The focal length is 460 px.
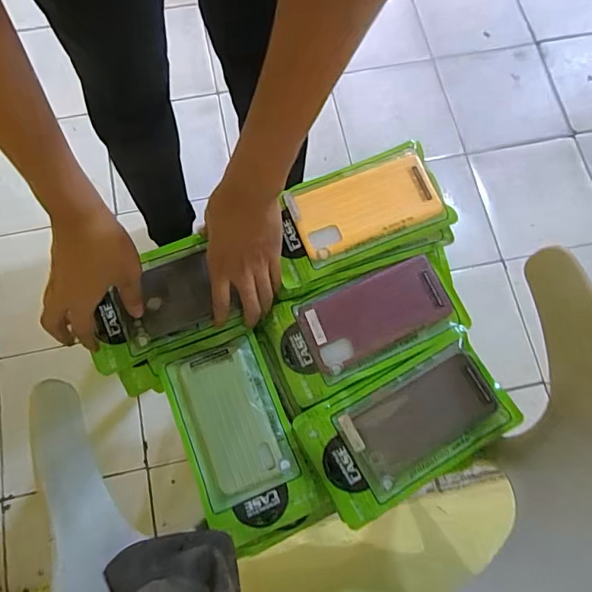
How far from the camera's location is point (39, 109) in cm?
33.0

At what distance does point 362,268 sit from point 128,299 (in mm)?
253

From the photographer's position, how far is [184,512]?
925 millimetres

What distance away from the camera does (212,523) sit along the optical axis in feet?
1.521

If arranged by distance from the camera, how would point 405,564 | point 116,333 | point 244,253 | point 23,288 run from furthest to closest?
point 23,288
point 405,564
point 116,333
point 244,253

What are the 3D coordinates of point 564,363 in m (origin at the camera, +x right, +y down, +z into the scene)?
(0.244, 0.061, 0.416)

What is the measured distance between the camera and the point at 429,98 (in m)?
1.249

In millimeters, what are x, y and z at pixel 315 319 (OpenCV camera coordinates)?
(21, 25, 499)

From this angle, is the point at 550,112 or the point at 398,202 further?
the point at 550,112

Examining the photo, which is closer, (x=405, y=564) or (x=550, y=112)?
(x=405, y=564)

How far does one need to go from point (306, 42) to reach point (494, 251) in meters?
0.962

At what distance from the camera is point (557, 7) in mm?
1289

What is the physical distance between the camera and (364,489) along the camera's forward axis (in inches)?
17.90

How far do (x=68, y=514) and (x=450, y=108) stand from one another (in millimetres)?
1252

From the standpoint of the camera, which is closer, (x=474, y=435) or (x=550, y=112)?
(x=474, y=435)

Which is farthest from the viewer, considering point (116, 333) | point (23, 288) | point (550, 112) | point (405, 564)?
point (550, 112)

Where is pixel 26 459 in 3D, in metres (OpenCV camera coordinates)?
(-0.578, 0.352, 0.981)

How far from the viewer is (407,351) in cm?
49.5

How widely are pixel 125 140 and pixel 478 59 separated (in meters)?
1.065

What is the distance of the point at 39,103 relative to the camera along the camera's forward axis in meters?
0.328

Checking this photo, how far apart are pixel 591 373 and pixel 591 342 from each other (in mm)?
27

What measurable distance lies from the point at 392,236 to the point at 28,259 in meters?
0.979

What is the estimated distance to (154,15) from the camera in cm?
59.7
